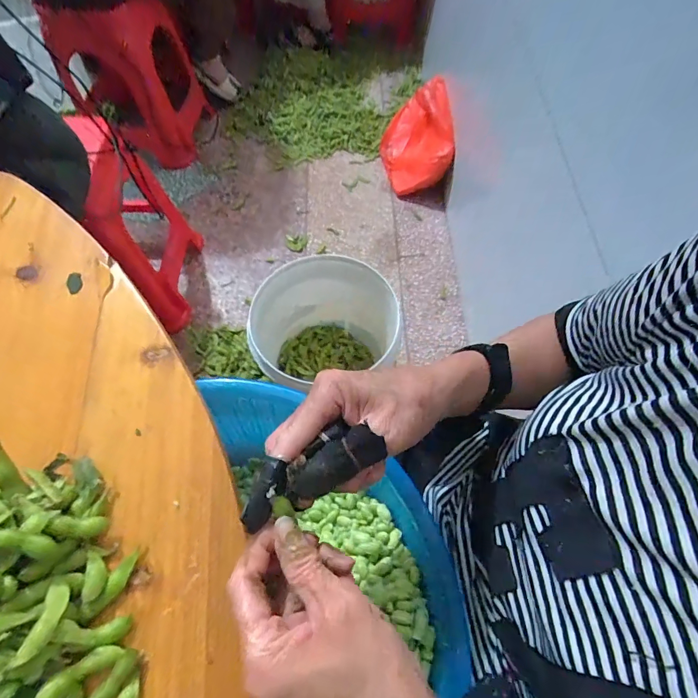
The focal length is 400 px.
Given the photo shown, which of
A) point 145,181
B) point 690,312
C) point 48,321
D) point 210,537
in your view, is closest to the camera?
point 690,312

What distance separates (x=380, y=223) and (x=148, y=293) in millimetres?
802

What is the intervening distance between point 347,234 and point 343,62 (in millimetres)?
965

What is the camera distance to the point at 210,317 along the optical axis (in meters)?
1.248

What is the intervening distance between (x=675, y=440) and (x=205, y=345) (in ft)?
3.667

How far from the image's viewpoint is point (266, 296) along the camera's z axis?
92.2cm

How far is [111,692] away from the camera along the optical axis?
225 mm

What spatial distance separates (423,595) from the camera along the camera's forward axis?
32.9 cm

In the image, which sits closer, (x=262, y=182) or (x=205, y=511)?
(x=205, y=511)

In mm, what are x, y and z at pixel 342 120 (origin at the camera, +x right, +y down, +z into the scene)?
(-25, -925, 1623)

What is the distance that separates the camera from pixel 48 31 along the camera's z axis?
1.107 m

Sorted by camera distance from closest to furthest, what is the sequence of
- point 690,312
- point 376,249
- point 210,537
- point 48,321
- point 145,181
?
point 690,312, point 210,537, point 48,321, point 145,181, point 376,249

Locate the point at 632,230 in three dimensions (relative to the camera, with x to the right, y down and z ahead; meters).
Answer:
(0.734, -0.307, 1.036)

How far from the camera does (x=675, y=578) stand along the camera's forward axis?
0.643 feet

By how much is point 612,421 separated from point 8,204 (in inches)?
20.86

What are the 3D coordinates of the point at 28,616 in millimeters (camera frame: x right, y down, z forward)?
(-178, 148, 222)

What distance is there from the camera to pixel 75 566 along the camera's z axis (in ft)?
0.821

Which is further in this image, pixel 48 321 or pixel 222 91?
pixel 222 91

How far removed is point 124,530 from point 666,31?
2.740 feet

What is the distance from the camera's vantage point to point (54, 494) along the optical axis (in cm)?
25.7

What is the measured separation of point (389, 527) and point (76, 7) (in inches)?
56.41

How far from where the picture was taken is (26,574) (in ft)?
0.752
